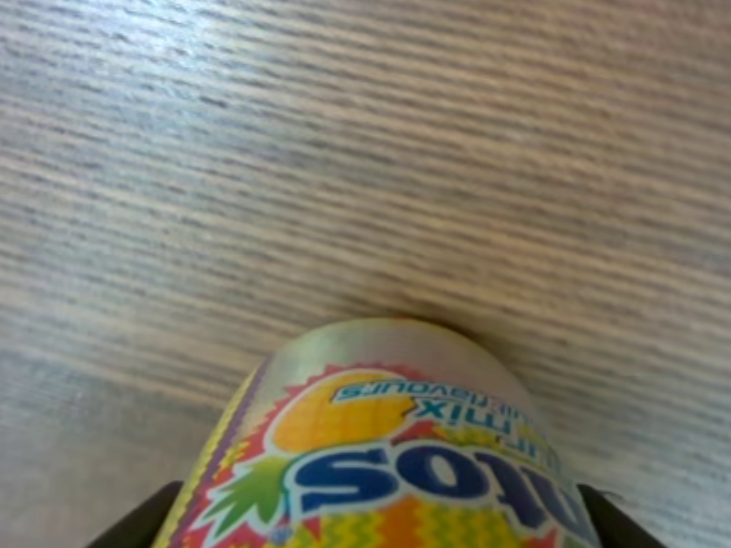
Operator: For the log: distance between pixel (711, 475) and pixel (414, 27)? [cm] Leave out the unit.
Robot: 9.6
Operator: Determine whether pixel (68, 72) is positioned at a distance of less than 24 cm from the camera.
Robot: yes
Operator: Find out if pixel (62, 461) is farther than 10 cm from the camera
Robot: yes
